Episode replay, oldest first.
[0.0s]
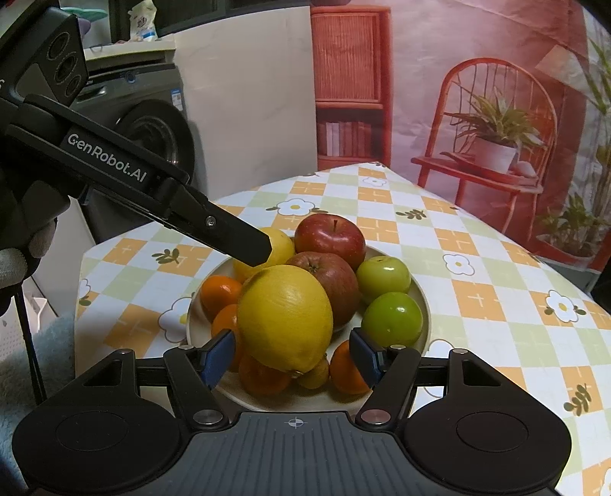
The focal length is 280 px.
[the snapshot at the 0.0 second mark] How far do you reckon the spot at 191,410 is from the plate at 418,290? 21.4 cm
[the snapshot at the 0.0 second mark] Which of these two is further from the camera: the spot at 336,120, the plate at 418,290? The spot at 336,120
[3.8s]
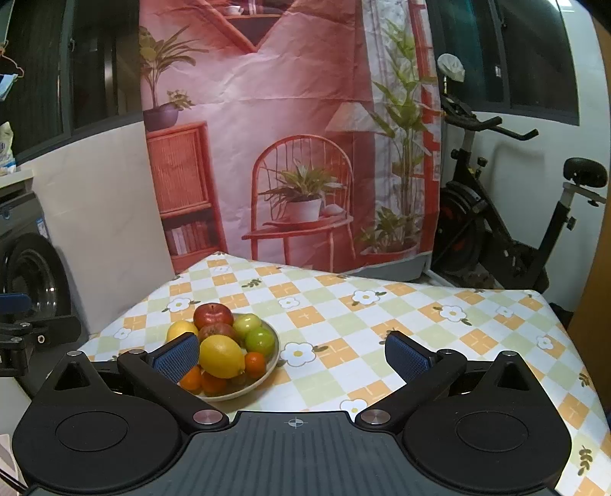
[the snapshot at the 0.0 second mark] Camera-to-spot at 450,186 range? 72.7 cm
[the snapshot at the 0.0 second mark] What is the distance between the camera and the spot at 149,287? 28.8 cm
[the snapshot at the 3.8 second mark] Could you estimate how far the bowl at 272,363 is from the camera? 38.8 cm
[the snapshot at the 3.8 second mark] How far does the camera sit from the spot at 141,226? 116.9 cm
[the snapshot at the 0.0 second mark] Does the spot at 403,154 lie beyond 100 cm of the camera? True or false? False
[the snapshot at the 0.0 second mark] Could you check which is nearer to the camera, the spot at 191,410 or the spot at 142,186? The spot at 191,410
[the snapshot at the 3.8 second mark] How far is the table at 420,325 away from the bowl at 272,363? 26.8 cm
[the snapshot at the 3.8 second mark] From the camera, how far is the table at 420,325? 46.3 cm
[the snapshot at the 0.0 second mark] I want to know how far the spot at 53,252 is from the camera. 71.9 cm
